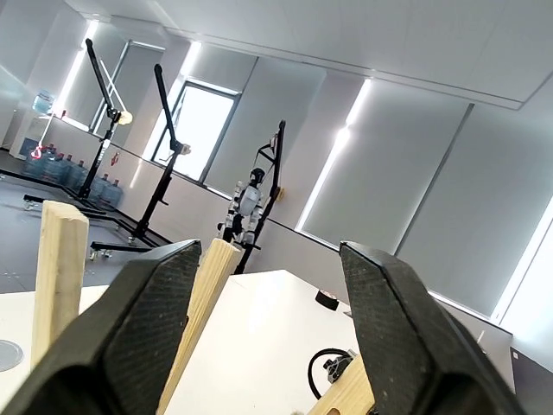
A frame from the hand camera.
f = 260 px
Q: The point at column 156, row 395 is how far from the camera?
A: 7.4 centimeters
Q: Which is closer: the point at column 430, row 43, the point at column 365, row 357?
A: the point at column 365, row 357
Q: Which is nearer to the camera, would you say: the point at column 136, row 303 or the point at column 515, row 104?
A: the point at column 136, row 303
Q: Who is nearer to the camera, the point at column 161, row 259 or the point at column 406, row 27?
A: the point at column 161, row 259
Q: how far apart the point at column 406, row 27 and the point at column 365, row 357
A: 253.8 centimeters
